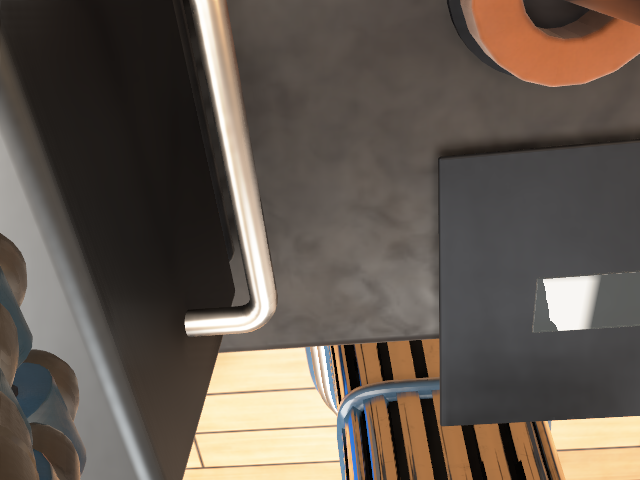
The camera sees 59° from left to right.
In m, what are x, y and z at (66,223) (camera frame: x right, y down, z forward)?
(-0.078, -0.005, 0.173)

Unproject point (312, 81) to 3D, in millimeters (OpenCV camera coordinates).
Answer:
(-5, -96, 344)

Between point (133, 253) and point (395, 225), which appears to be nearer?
point (133, 253)

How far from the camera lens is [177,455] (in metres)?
0.249

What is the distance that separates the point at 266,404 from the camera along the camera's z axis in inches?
58.80

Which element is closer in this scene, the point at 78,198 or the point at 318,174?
the point at 78,198

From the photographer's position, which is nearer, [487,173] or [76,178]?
[76,178]

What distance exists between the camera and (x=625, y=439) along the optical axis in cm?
151.8

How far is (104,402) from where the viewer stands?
0.204 meters

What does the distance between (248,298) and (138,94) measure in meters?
0.216

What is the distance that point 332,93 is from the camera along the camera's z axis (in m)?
0.348

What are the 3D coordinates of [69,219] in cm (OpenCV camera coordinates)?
(-7.7, -0.6, 17.5)

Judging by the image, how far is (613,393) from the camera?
44.9cm

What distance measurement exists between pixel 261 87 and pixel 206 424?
135.7 centimetres

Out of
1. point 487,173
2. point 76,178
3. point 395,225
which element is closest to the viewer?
point 76,178

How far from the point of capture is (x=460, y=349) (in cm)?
43.2

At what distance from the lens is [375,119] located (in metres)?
0.355

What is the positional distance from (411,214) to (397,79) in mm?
92

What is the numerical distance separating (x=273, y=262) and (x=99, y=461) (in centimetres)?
20.8

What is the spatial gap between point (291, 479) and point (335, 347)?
885mm

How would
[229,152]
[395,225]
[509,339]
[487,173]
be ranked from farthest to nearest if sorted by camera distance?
[509,339]
[395,225]
[487,173]
[229,152]

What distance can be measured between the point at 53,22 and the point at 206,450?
157.6 centimetres

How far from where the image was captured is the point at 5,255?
10.3 cm
